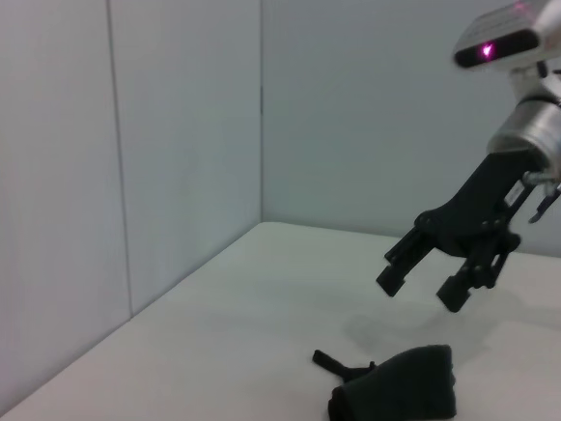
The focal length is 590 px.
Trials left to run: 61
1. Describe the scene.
A robot arm with a black two-fingered gripper reaches in from the right over a white surface. A crumpled dark item lies below it near the bottom of the view. Plain pale panels stand at the left and back.
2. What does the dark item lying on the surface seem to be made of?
It seems to be made of dark fabric.
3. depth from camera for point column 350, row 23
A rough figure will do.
87 cm or so.
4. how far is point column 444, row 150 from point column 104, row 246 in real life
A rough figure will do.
approx 53 cm
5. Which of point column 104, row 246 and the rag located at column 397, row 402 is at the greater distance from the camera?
I'd go with point column 104, row 246.
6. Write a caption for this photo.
A robot gripper hovers above a white surface beside pale panels.
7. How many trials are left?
61 trials
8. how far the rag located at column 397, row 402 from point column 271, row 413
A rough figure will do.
Roughly 11 cm.
